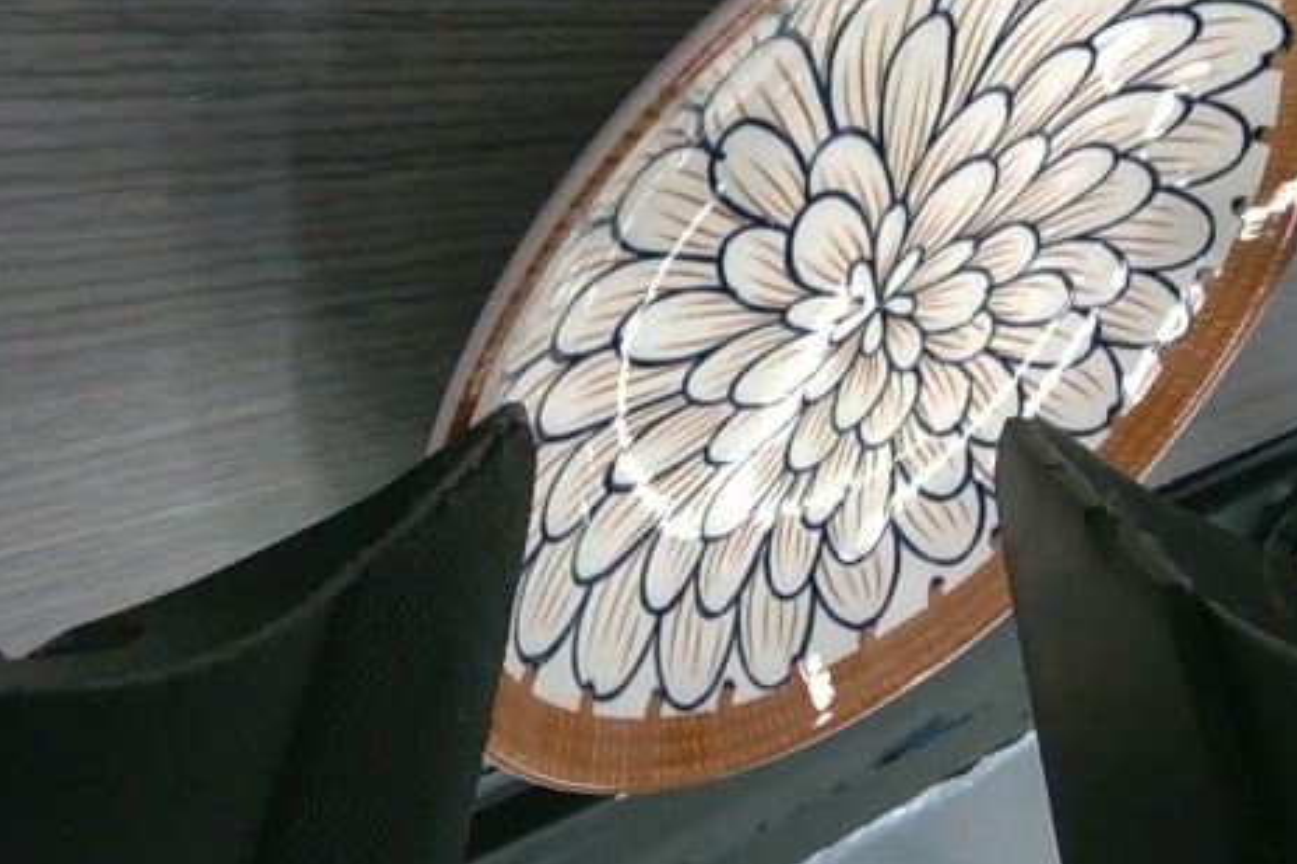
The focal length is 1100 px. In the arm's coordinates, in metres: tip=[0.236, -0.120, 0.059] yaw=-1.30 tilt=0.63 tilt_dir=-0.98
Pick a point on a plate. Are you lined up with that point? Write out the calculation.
Plate: pixel (982, 163)
Spot straight below the gripper: (633, 275)
Offset right in the picture ≈ 0.076 m
Offset up in the picture ≈ -0.009 m (measured parallel to the ground, though from here the point appears above the landing spot)
Picture right, in the arm's axes = (cos(yaw), sin(yaw)) = (cos(-1.30), sin(-1.30)) = (0.267, -0.964)
Picture up, in the arm's axes = (-sin(yaw), cos(yaw)) = (0.964, 0.267)
Move = offset right × picture right + offset up × picture up = 0.076 × (0.267, -0.964) + (-0.009) × (0.964, 0.267) = (0.012, -0.076) m
Goal = tip + move = (0.236, -0.120) + (0.012, -0.076) = (0.248, -0.196) m
Length of the move = √(0.012² + (-0.076)²) = 0.077 m
Lined up (within 0.02 m)? 0.077 ≥ 0.02, so no
